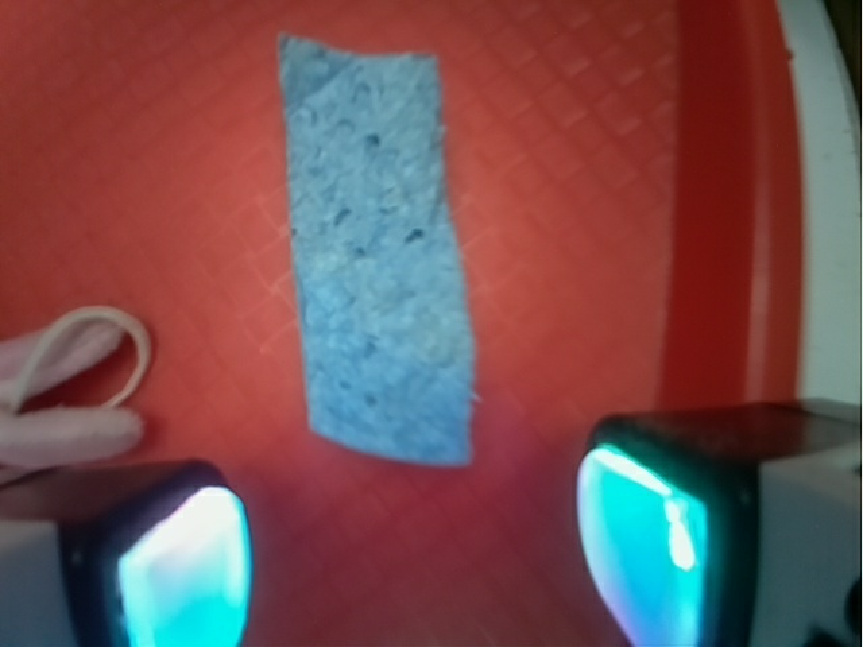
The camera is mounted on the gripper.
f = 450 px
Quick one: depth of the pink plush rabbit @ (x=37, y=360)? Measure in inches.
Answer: 2.8 in
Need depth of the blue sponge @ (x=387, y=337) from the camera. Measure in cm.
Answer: 6.3 cm
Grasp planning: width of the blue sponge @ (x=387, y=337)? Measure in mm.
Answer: 24 mm
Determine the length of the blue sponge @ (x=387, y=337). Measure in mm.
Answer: 61 mm
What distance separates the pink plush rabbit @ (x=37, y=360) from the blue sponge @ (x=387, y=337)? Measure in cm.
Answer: 6.0 cm
